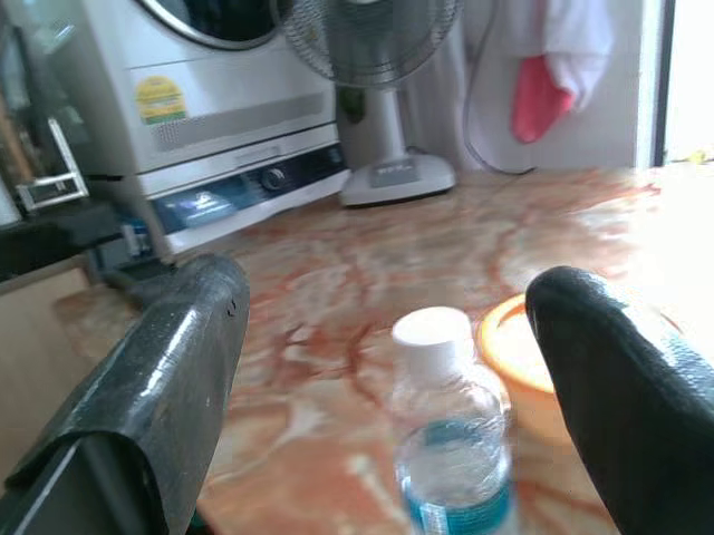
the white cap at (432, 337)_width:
2.9 cm
